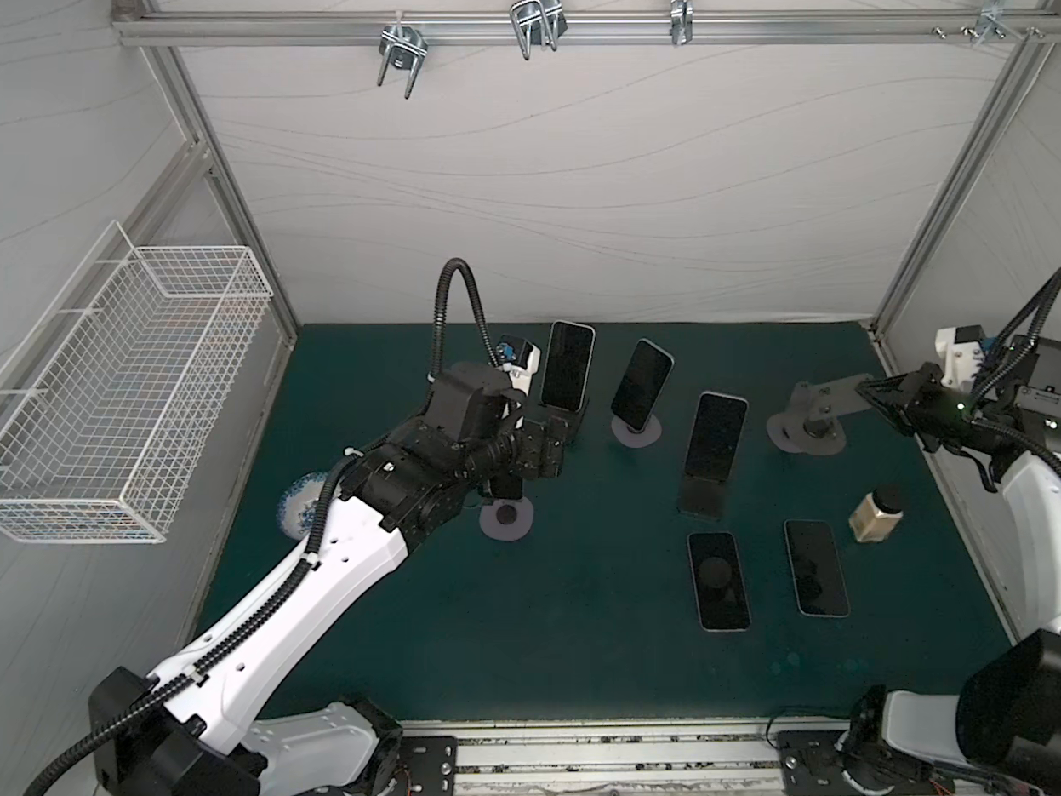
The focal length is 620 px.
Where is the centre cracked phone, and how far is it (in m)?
(713, 554), 0.939 m
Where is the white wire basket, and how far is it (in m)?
(100, 428), 0.695 m
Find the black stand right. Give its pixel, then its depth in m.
(693, 500), 1.011 m
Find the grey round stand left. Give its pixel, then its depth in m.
(504, 518), 0.978 m
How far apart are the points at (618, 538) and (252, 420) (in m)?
0.72
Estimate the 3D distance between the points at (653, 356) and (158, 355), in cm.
67.2
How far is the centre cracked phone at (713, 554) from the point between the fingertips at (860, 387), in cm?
32.8
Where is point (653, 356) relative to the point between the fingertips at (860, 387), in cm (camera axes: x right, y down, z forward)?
-24.0, -4.8, 17.6
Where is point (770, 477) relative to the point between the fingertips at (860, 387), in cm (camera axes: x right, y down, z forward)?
-2.2, 15.8, 28.6
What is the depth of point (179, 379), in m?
0.63
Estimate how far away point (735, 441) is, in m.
0.93
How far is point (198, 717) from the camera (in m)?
0.39
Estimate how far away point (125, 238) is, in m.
0.76
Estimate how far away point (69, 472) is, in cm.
65.5
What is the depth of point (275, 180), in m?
1.01
